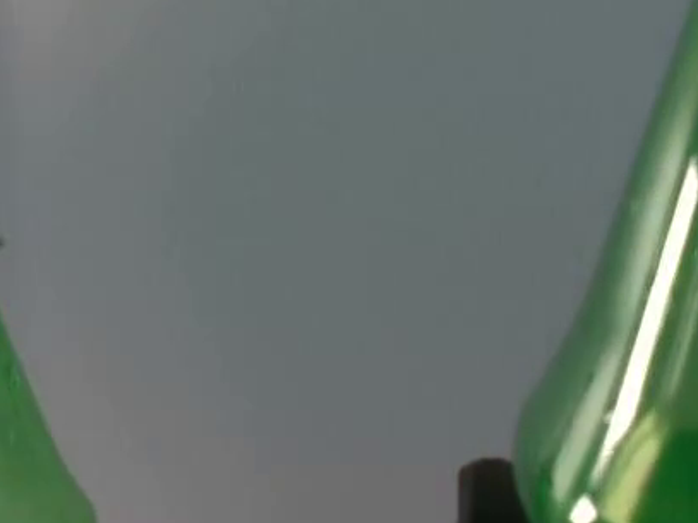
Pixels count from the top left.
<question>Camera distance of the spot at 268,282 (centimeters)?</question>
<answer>36.6 cm</answer>
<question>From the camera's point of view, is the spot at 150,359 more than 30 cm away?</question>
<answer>Yes</answer>
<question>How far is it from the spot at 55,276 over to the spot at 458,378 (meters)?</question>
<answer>0.176 m</answer>
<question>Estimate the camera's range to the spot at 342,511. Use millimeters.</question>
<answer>366 mm</answer>
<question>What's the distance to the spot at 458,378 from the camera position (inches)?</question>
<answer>13.2 in</answer>
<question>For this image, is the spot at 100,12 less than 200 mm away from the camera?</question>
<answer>No</answer>
